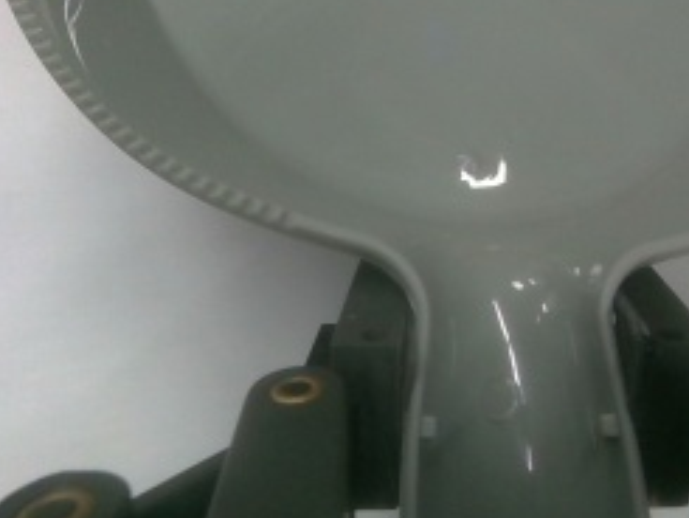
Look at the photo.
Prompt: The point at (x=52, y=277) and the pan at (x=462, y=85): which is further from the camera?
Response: point at (x=52, y=277)

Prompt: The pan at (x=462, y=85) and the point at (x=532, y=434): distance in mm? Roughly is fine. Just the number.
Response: 76

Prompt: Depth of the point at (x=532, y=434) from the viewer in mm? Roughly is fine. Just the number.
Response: 72

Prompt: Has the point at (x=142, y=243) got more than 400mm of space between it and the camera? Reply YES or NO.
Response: NO

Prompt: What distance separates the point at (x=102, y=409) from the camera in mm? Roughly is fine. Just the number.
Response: 154

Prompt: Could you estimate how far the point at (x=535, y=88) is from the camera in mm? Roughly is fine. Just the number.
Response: 123

